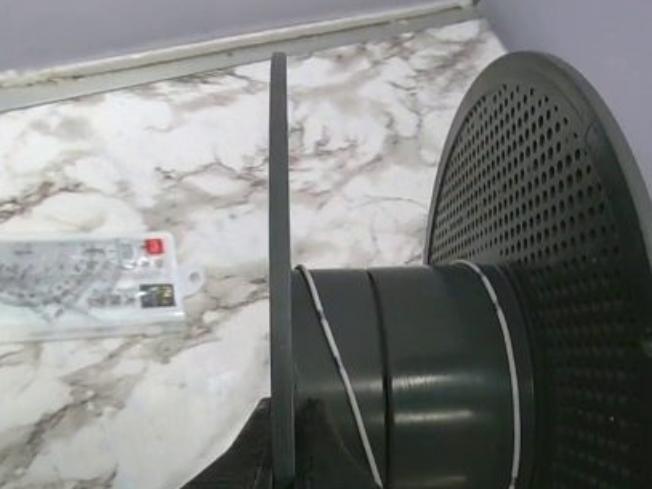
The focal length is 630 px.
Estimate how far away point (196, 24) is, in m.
0.57
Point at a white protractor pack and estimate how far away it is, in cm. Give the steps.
Location: (7, 286)
Edges: (58, 235), (58, 336)
Span in the image = 336 - 235 = 101 px
Physical span ~ 7.6 cm
Depth = focal length * physical span / span in the image = 630 * 7.6 / 101 = 47.4 cm
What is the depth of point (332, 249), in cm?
55.4
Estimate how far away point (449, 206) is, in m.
0.23
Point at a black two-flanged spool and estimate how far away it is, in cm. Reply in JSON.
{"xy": [513, 369], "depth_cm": 16.1}
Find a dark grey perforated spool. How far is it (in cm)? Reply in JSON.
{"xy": [540, 198], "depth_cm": 15.6}
